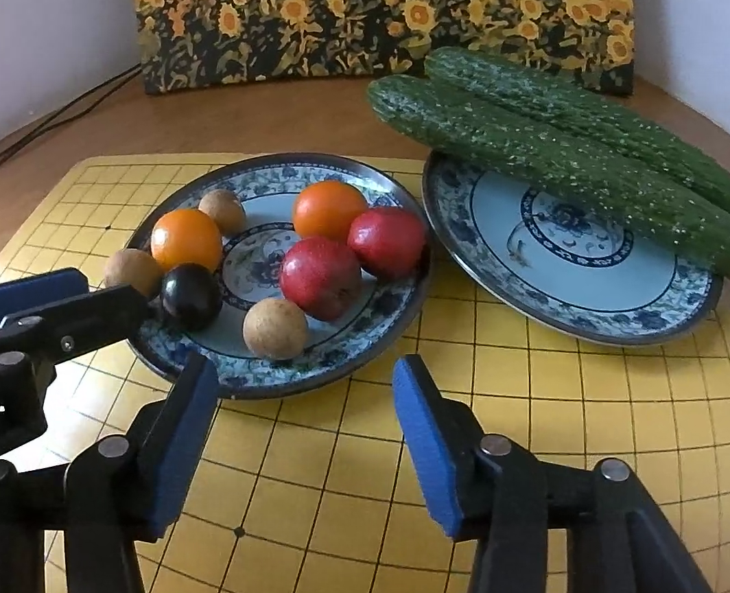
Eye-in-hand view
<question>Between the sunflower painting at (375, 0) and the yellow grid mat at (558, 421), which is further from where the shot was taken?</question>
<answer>the sunflower painting</answer>
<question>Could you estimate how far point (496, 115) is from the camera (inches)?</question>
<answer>7.4 inches</answer>
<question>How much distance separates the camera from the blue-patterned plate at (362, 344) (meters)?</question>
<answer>0.161 meters</answer>
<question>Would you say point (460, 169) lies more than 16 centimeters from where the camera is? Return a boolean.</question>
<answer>true</answer>
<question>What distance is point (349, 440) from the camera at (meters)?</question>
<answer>0.147 meters</answer>
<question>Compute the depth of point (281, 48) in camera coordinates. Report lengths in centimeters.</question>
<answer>32.6 centimeters</answer>
